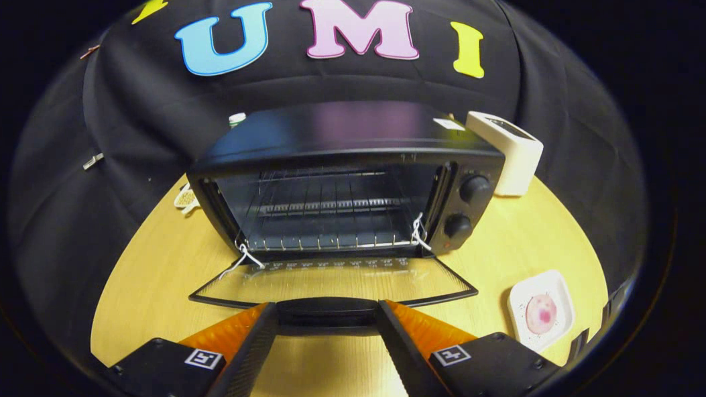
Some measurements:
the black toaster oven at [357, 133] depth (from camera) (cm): 21.5
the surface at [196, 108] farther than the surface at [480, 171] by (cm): 32.3
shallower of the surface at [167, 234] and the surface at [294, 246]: surface at [294, 246]
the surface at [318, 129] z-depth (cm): 22.9
